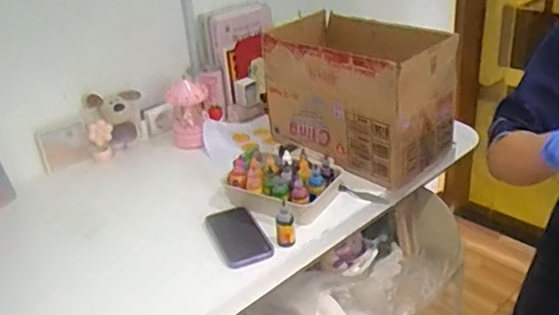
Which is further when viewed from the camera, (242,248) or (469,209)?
(469,209)

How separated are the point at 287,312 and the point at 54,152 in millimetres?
527

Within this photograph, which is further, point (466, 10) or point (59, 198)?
point (466, 10)

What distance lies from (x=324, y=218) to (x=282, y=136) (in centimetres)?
30.9

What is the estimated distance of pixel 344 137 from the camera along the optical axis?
3.577 feet

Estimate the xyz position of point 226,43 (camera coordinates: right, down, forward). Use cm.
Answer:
(-11.9, -25.8, 132.2)

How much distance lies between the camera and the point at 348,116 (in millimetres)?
1059

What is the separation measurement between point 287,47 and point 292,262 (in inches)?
15.93

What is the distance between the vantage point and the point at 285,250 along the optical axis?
3.047 ft

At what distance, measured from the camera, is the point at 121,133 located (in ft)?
3.873

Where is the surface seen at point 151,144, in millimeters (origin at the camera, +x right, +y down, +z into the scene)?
(-271, -28, 1233)

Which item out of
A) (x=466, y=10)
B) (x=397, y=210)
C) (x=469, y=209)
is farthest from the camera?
(x=469, y=209)

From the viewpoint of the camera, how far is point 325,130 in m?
1.126

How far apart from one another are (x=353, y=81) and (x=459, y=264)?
49.2 cm

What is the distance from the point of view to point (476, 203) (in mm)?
2230

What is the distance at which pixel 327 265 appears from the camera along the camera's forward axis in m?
1.163

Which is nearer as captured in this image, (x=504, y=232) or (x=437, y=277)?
(x=437, y=277)

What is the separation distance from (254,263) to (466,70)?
1533 mm

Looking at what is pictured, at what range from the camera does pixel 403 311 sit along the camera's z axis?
3.461 feet

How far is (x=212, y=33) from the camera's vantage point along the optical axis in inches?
49.74

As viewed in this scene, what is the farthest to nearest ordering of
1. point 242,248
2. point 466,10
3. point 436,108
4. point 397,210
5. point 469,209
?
point 469,209
point 466,10
point 397,210
point 436,108
point 242,248

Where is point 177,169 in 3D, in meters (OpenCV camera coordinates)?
(-0.213, 0.024, 1.225)

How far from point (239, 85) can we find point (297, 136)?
0.211 m
